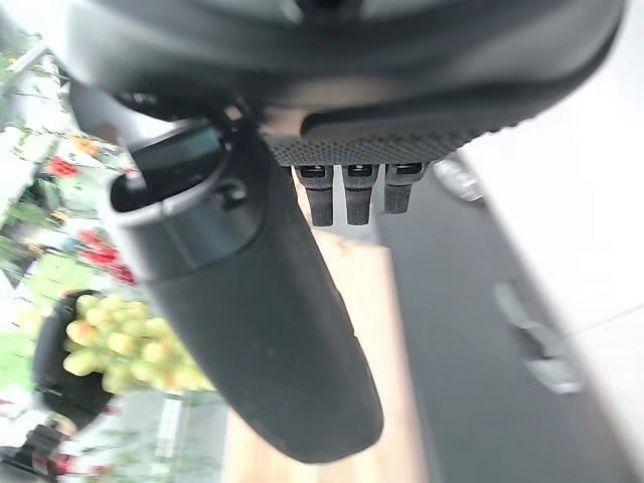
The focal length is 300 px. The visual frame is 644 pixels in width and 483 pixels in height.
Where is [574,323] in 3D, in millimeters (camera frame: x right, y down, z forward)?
(473, 138, 565)

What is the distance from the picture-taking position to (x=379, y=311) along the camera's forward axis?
1.447 feet

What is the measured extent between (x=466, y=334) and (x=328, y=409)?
468 millimetres

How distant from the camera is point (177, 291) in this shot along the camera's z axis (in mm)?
57

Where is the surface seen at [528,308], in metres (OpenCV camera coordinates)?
(0.396, 0.112, 0.577)

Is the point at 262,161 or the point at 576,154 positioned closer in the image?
the point at 262,161

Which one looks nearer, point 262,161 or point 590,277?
point 262,161

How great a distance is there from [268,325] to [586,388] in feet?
2.187

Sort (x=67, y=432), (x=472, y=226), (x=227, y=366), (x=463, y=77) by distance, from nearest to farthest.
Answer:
(x=463, y=77) → (x=227, y=366) → (x=67, y=432) → (x=472, y=226)

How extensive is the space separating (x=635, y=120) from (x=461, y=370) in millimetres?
551

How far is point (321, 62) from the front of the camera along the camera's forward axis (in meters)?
0.044

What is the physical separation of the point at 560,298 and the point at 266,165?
0.729 metres

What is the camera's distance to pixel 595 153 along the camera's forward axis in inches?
23.01

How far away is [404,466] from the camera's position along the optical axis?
343mm

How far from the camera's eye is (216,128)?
53 mm

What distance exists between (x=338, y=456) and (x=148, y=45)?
10.3 centimetres

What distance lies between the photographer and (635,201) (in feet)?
1.675

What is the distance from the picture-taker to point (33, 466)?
286mm

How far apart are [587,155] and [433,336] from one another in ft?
1.651

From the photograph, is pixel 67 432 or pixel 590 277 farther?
pixel 590 277

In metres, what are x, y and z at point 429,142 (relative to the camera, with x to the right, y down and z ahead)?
(0.025, -0.025, 0.069)

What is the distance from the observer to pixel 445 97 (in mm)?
49

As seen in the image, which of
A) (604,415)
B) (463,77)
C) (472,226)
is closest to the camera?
(463,77)
